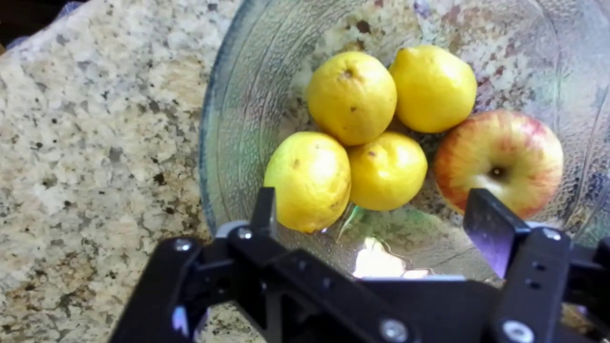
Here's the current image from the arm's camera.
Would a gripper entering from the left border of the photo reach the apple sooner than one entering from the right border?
No.
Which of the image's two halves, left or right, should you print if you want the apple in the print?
Right.
